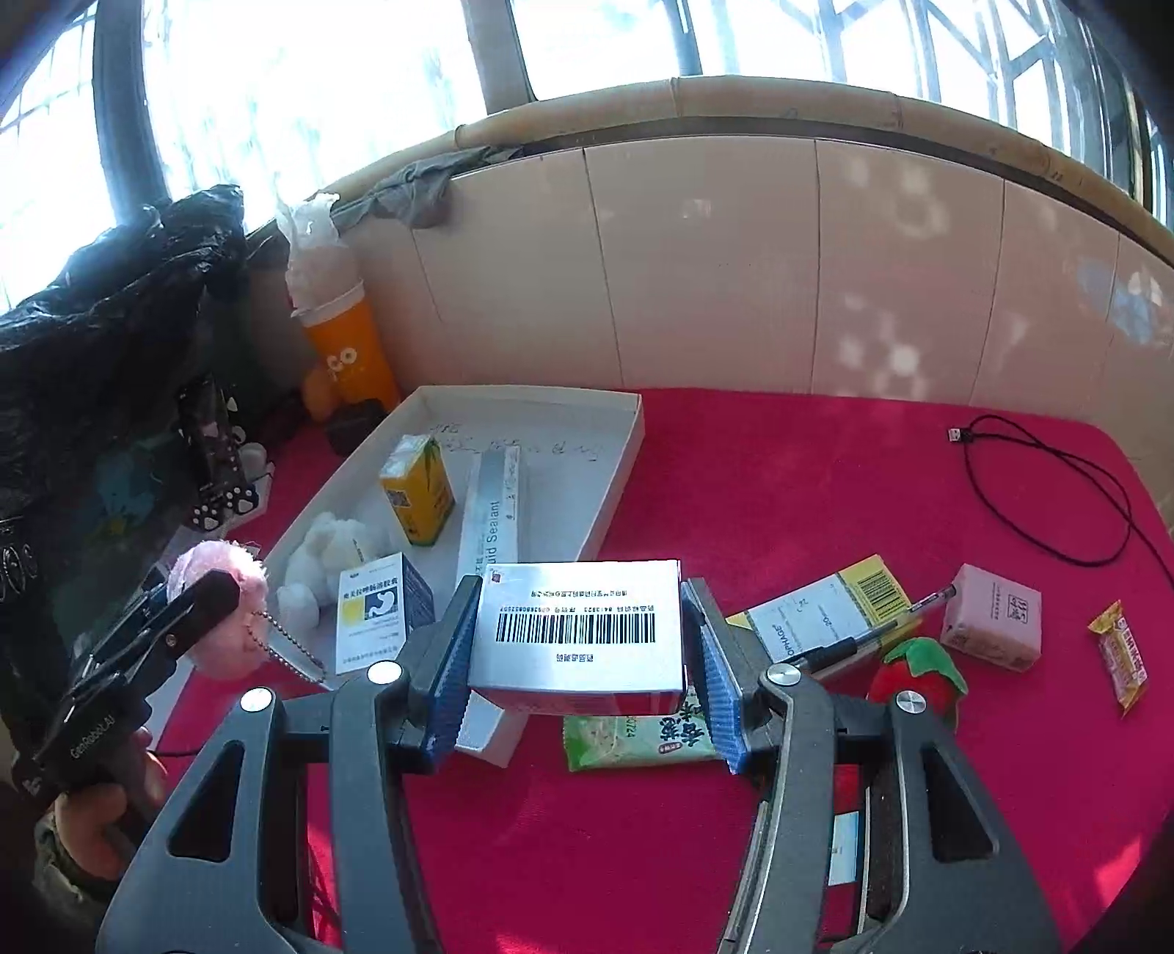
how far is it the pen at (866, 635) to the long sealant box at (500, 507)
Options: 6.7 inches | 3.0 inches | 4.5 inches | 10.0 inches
10.0 inches

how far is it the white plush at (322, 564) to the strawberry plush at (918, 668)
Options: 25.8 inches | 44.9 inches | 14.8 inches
14.8 inches

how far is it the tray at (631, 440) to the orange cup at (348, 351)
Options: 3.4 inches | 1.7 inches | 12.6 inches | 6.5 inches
12.6 inches

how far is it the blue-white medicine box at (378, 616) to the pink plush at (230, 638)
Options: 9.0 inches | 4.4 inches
4.4 inches

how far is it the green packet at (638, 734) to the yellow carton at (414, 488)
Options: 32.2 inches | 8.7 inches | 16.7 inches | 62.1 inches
8.7 inches

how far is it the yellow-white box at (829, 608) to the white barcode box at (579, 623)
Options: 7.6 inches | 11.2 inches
7.6 inches

